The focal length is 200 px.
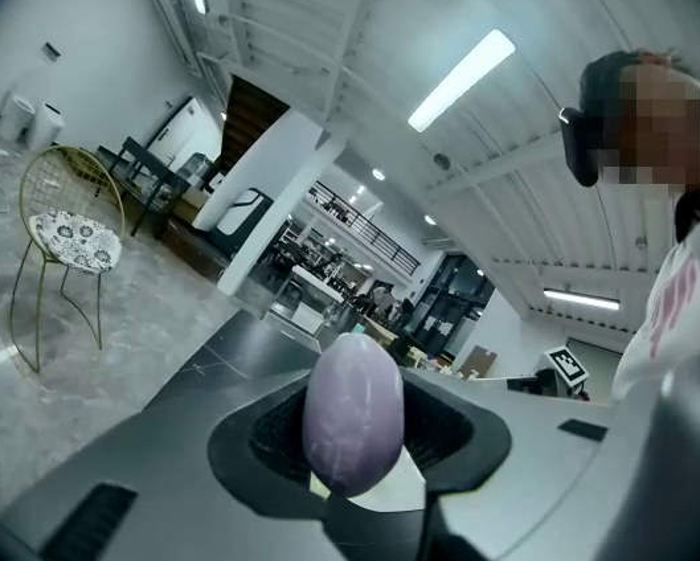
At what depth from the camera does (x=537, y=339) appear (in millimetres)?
3157

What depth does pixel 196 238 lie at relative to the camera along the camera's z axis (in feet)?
7.102

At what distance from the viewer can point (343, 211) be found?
511.3cm

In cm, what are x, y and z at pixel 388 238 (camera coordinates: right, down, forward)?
(107.1, -116.3, 543.3)

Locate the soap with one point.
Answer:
(353, 412)

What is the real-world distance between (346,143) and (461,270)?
16.996ft

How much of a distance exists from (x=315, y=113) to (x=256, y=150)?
3.100 ft

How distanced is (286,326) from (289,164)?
235.0 cm

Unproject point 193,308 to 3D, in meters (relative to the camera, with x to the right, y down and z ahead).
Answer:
(-1.342, 0.256, 1.480)

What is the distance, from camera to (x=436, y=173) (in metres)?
2.289

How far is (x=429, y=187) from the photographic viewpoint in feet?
8.609

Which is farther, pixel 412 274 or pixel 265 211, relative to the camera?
pixel 412 274

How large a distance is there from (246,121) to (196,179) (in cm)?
141.5

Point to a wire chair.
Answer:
(64, 240)

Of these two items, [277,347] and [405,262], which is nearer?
[277,347]

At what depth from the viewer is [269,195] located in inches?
111.78

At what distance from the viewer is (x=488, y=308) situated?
4.637 meters

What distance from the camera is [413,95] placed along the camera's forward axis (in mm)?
1448
